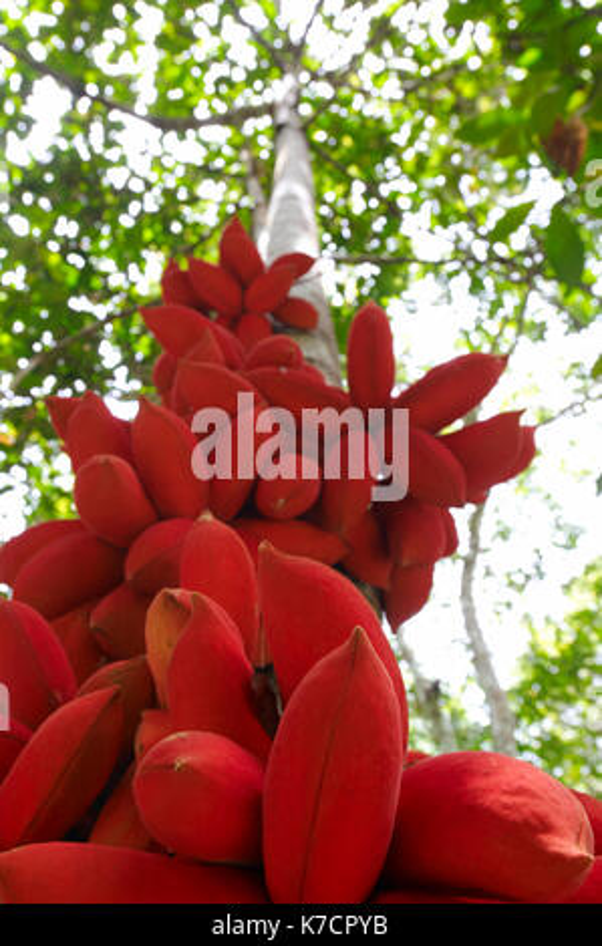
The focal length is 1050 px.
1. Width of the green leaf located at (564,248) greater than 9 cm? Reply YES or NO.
NO
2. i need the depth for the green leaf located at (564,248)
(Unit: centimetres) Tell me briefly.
About 154 cm from the camera.
